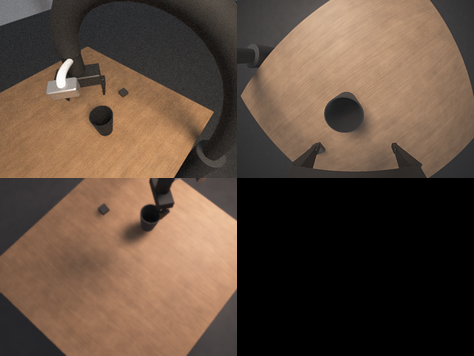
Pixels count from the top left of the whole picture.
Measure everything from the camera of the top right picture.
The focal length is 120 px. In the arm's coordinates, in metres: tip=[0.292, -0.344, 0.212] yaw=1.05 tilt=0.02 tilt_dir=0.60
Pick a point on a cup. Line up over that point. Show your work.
Cup: pixel (344, 113)
Spot straight below the gripper: (354, 102)
Gap right in the image ≈ -0.031 m
Gap up in the image ≈ -0.027 m
Image right, in the arm's axes = (cos(yaw), sin(yaw)) = (cos(1.05), sin(1.05)) = (0.498, 0.867)
Image up, in the arm's axes = (-sin(yaw), cos(yaw)) = (-0.867, 0.498)
Move = gap right × image right + gap up × image up = -0.031 × (0.498, 0.867) + (-0.027) × (-0.867, 0.498) = (0.008, -0.040) m
Goal = tip + move = (0.292, -0.344) + (0.008, -0.040) = (0.300, -0.384) m
Distance to move = √(0.008² + (-0.040)²) = 0.041 m
Lined up already (within 0.02 m)? 0.041 ≥ 0.02, so no
